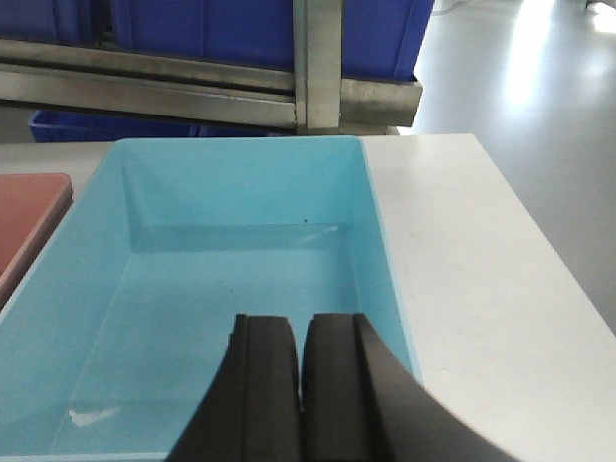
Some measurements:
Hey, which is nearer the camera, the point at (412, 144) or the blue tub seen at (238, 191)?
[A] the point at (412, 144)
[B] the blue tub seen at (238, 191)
B
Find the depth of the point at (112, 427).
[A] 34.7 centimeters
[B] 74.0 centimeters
A
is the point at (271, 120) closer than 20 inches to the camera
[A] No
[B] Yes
A
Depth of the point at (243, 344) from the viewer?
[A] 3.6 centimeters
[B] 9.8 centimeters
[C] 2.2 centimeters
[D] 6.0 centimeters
B
